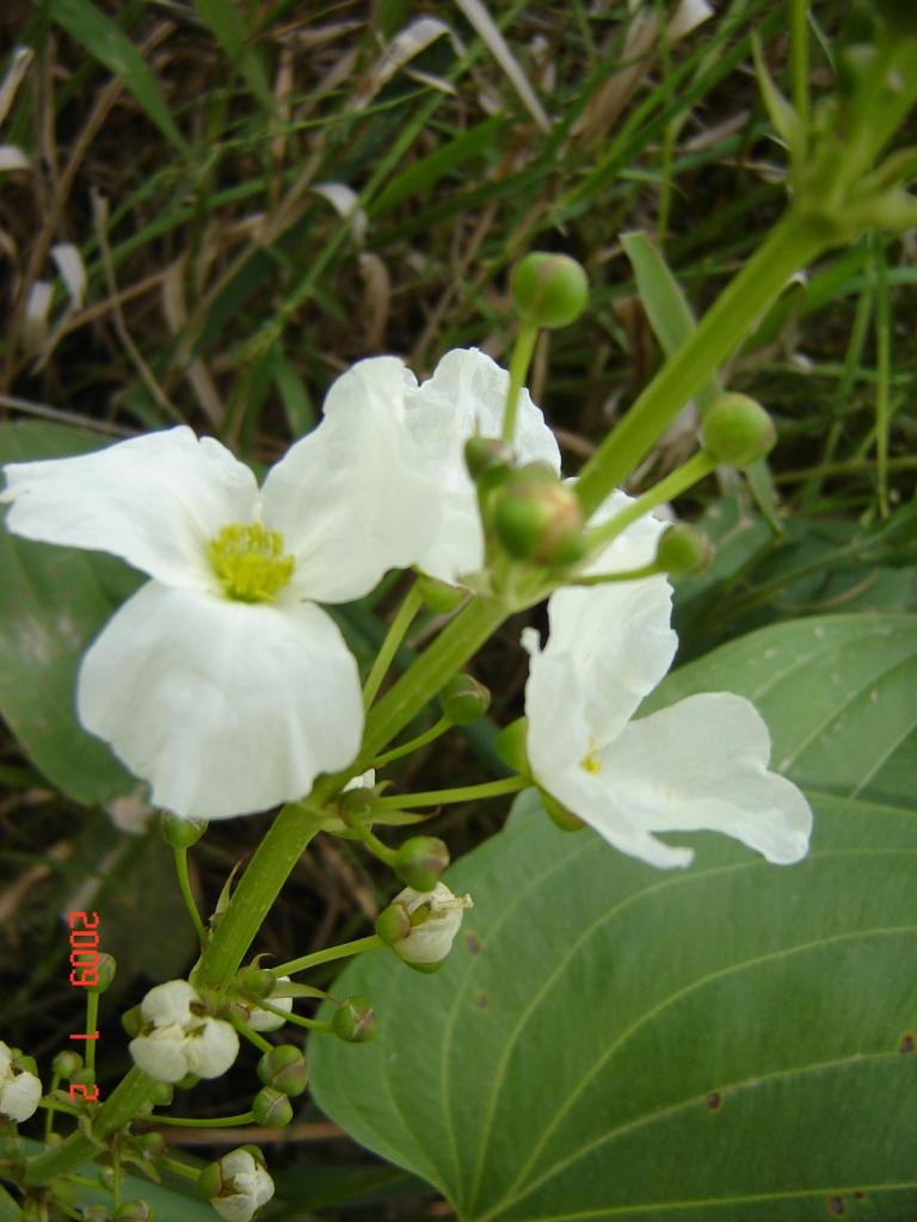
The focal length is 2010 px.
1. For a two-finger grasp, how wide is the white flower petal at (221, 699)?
1.9 cm
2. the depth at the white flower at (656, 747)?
15.1 cm
